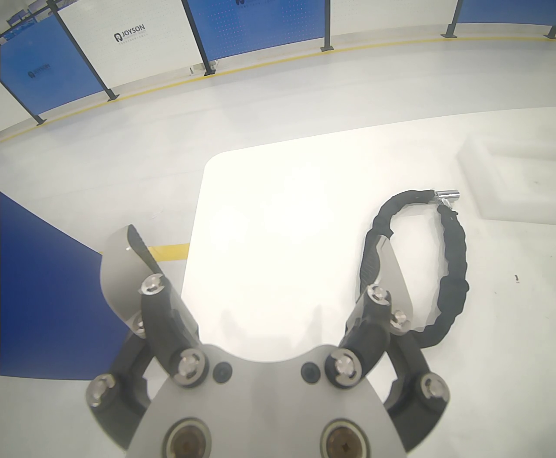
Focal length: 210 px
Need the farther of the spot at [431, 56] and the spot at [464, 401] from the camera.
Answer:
spot at [431, 56]
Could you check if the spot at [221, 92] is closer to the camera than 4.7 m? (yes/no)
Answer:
Yes
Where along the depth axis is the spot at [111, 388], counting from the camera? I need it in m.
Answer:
0.06
